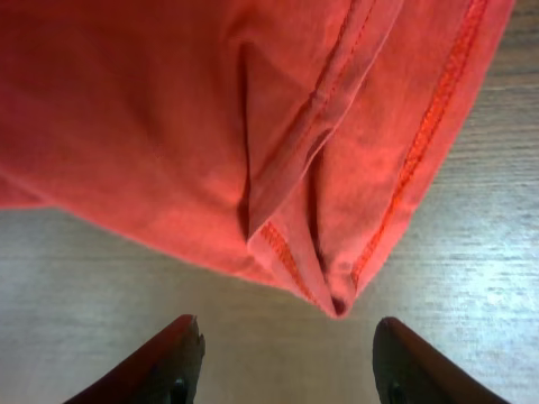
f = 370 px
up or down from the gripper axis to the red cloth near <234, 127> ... up
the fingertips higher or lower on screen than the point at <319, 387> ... higher
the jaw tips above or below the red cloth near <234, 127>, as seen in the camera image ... below
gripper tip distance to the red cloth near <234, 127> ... 80 millimetres
